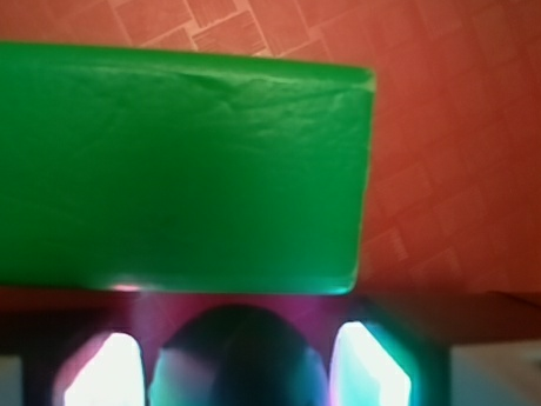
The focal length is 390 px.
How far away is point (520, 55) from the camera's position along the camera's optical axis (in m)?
0.066

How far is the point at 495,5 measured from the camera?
64 millimetres

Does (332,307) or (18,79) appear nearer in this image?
(18,79)

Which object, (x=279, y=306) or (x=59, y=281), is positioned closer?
(x=59, y=281)

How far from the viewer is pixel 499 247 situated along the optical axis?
72 mm

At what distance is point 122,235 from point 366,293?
43 millimetres

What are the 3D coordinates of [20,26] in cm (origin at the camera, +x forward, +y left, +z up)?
(4.8, 3.4, 2.5)

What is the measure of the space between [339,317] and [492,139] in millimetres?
40

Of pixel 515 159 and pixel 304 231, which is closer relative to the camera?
pixel 304 231

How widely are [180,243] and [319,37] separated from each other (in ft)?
0.121

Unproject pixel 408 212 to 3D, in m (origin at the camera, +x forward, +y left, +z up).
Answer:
(0.067, -0.023, -0.002)

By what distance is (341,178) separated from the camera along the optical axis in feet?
0.161

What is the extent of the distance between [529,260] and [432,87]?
0.126 ft

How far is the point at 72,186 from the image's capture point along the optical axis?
0.042m

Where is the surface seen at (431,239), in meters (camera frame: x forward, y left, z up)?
(0.068, -0.027, -0.006)

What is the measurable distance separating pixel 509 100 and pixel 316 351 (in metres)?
0.054

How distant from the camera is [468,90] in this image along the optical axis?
65 mm

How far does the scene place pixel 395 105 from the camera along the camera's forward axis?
6.3cm

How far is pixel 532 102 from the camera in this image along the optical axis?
6.9 cm

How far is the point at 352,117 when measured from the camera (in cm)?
4.8

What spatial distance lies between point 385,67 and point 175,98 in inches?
1.38
